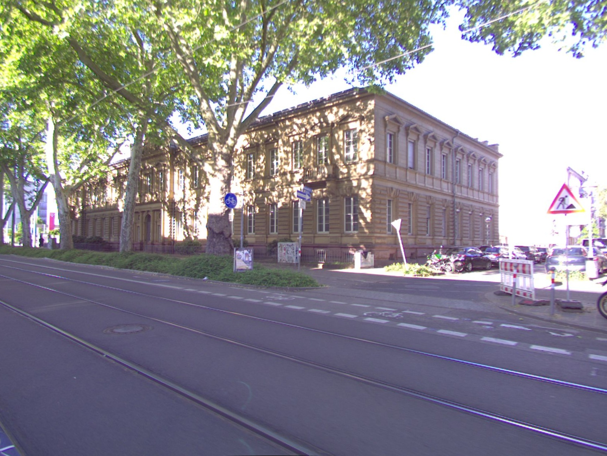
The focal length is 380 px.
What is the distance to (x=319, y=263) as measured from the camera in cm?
2466

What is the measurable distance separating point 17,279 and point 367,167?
18344 millimetres

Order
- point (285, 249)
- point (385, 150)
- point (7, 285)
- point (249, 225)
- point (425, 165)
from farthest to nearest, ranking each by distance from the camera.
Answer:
point (249, 225) > point (425, 165) > point (385, 150) > point (285, 249) > point (7, 285)

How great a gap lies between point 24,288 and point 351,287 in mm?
10549

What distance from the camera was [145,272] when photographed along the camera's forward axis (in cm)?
1740

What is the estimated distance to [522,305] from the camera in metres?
9.90

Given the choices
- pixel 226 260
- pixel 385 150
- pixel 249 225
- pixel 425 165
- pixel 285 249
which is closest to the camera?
pixel 226 260

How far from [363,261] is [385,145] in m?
7.48

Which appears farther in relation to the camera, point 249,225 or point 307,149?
point 249,225

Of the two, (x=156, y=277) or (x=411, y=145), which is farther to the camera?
(x=411, y=145)

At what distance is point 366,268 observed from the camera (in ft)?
70.6

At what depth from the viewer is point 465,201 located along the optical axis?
1314 inches

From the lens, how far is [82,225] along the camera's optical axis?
167 feet

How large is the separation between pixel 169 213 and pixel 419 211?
23369mm

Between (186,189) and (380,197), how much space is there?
2045 cm

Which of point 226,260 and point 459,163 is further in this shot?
point 459,163

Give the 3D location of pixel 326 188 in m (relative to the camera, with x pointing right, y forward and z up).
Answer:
(1.46, 24.88, 2.50)

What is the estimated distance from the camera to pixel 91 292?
10.5m

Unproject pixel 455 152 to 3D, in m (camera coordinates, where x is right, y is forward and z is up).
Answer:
(12.36, 31.92, 6.00)

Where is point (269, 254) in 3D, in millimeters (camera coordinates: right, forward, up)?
(-2642, 28893, -1985)

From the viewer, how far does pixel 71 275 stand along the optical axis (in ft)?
51.4

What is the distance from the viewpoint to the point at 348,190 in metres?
23.9

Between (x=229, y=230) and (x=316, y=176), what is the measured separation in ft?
32.3
